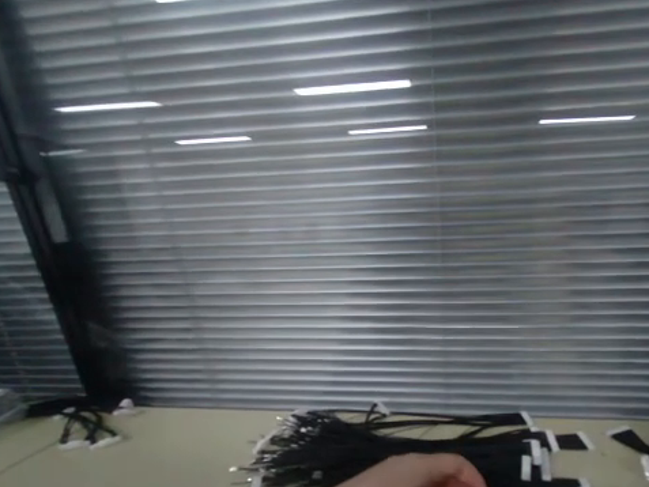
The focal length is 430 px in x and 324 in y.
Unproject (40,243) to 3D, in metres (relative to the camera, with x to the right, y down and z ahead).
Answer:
(-0.374, 0.011, 0.687)

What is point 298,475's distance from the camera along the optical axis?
399mm

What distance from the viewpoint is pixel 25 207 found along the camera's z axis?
0.682 metres

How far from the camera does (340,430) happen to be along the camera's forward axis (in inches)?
18.66

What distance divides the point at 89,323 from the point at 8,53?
0.444 m

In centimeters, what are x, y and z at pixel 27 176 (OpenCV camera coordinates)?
(-36.8, -10.1, 68.1)

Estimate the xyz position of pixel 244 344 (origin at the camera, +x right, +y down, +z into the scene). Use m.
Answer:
(-0.122, 0.208, 0.674)

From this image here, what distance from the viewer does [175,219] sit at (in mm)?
685

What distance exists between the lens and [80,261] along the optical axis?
701 mm

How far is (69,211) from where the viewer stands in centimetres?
69.3

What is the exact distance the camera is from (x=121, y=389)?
0.703 meters

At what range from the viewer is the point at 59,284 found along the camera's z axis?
0.690 m

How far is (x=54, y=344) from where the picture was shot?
2.653 feet

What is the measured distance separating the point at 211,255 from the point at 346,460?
0.427 metres
